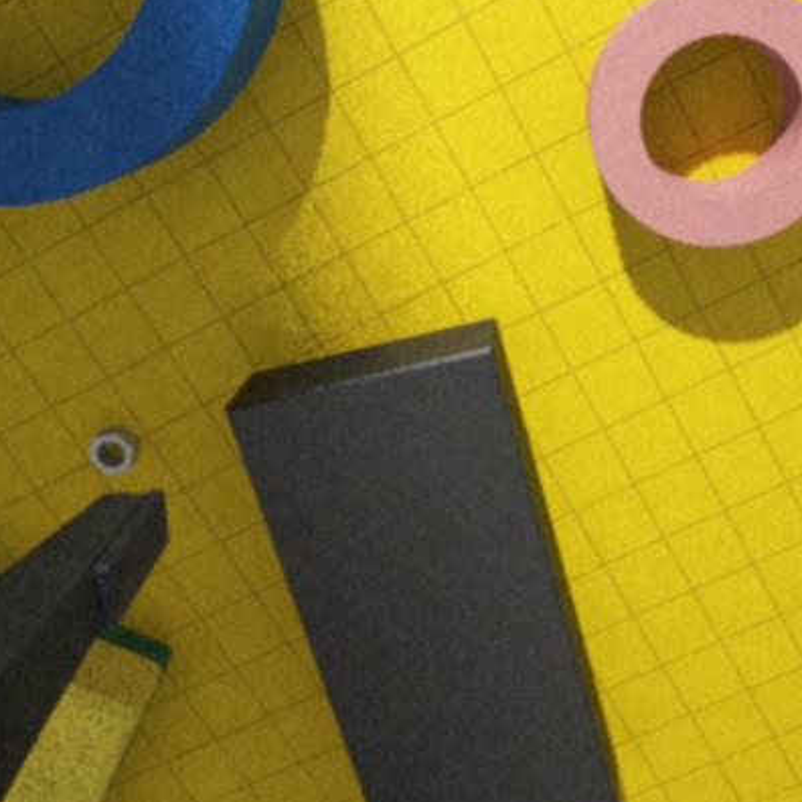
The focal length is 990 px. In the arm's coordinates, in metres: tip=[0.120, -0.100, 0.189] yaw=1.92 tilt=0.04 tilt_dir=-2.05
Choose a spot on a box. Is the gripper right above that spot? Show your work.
Box: at (432, 584)
Spot straight below the gripper: (532, 291)
Gap right in the picture ≈ -0.020 m
Gap up in the picture ≈ -0.062 m
Picture right, in the arm's axes = (cos(yaw), sin(yaw)) = (cos(1.92), sin(1.92)) = (-0.342, 0.940)
Picture up, in the arm's axes = (-sin(yaw), cos(yaw)) = (-0.940, -0.342)
Move = gap right × picture right + gap up × picture up = -0.020 × (-0.342, 0.940) + (-0.062) × (-0.940, -0.342) = (0.065, 0.002) m
New position = tip + move = (0.120, -0.100) + (0.065, 0.002) = (0.185, -0.098) m
Length of the move = √(0.065² + 0.002²) = 0.065 m
Lined up (within 0.02 m)? 0.065 ≥ 0.02, so no
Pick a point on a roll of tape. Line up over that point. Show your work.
Roll of tape: at (792, 146)
Spot straight below the gripper: (532, 291)
Gap right in the picture ≈ 0.051 m
Gap up in the picture ≈ 0.037 m
Picture right, in the arm's axes = (cos(yaw), sin(yaw)) = (cos(1.92), sin(1.92)) = (-0.342, 0.940)
Picture up, in the arm's axes = (-sin(yaw), cos(yaw)) = (-0.940, -0.342)
Move = gap right × picture right + gap up × picture up = 0.051 × (-0.342, 0.940) + 0.037 × (-0.940, -0.342) = (-0.052, 0.035) m
New position = tip + move = (0.120, -0.100) + (-0.052, 0.035) = (0.068, -0.065) m
Length of the move = √((-0.052)² + 0.035²) = 0.063 m
Already lined up (within 0.02 m)? 0.063 ≥ 0.02, so no
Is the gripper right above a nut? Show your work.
Nut: at (112, 460)
Spot straight below the gripper: (532, 291)
Gap right in the picture ≈ -0.099 m
Gap up in the picture ≈ -0.044 m
Picture right, in the arm's axes = (cos(yaw), sin(yaw)) = (cos(1.92), sin(1.92)) = (-0.342, 0.940)
Picture up, in the arm's axes = (-sin(yaw), cos(yaw)) = (-0.940, -0.342)
Move = gap right × picture right + gap up × picture up = -0.099 × (-0.342, 0.940) + (-0.044) × (-0.940, -0.342) = (0.075, -0.078) m
New position = tip + move = (0.120, -0.100) + (0.075, -0.078) = (0.195, -0.178) m
Length of the move = √(0.075² + (-0.078)²) = 0.108 m
Lined up (within 0.02 m)? 0.108 ≥ 0.02, so no
